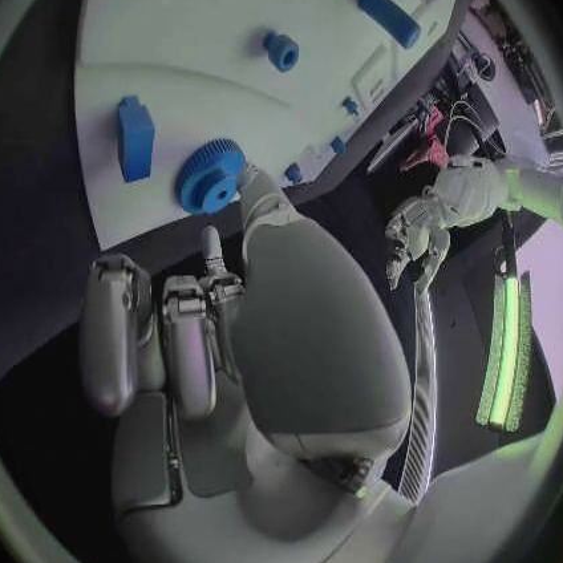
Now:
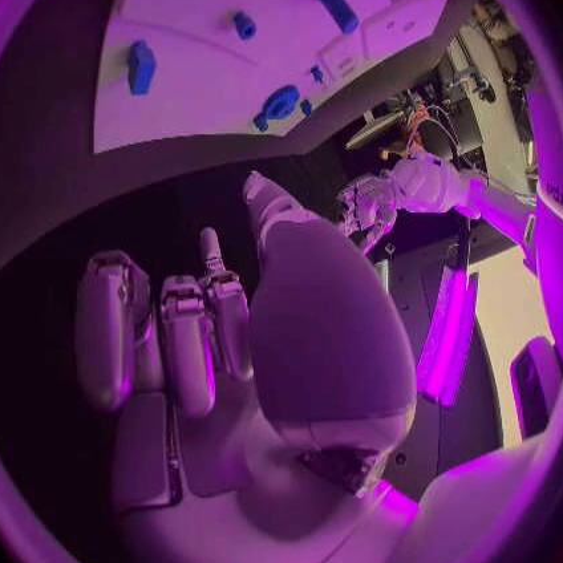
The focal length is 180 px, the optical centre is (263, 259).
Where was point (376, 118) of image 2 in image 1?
[392, 134]
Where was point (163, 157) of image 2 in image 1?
[188, 233]
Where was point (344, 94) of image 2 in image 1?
[372, 121]
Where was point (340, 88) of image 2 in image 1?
[369, 114]
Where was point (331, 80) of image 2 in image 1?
[363, 109]
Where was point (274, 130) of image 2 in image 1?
[305, 178]
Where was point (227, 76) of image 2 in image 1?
[254, 125]
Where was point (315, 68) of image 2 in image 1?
[347, 100]
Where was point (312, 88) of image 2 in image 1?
[345, 122]
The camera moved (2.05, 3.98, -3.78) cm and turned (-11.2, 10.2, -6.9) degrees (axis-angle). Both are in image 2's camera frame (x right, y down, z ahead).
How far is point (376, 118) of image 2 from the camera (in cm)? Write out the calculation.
Same point in image 1: (392, 134)
Lens distortion: too large to triangulate
Depth by eye ≈ 119.0 cm
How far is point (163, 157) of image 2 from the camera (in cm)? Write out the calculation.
Same point in image 1: (188, 233)
Lens distortion: too large to triangulate
Depth by eye ≈ 21.7 cm
